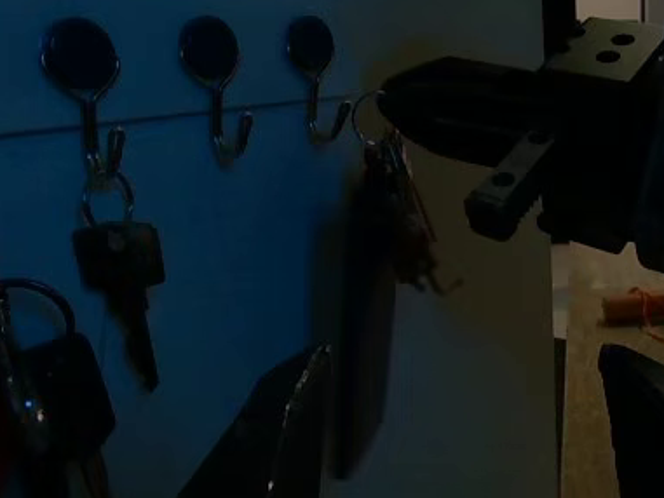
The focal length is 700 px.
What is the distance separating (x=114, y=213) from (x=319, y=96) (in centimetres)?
9.0

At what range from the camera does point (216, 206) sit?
226mm

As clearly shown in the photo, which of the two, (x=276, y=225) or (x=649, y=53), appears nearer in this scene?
(x=649, y=53)

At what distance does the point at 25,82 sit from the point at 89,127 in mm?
19

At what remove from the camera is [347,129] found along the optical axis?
26.3 cm

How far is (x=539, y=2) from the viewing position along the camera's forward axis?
1.137 ft

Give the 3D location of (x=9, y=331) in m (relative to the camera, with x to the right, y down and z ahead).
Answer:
(-0.072, 0.019, 0.163)

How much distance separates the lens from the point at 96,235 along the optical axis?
19.4 centimetres

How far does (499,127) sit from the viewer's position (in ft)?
0.67

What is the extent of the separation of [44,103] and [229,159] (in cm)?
6.0

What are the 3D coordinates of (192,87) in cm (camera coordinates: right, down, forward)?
(-4.1, -4.9, 21.7)

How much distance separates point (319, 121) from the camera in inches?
10.00

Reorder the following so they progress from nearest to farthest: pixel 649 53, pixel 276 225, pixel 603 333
pixel 649 53, pixel 276 225, pixel 603 333

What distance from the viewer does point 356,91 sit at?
265 millimetres

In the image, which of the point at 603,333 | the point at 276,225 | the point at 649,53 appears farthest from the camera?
the point at 603,333

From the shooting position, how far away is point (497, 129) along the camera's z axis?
204 mm

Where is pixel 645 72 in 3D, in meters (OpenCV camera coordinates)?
(0.081, -0.046, 0.172)

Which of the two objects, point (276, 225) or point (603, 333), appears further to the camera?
point (603, 333)

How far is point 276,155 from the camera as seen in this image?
0.24 meters

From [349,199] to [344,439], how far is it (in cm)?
9.4

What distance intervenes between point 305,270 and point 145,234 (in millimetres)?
71
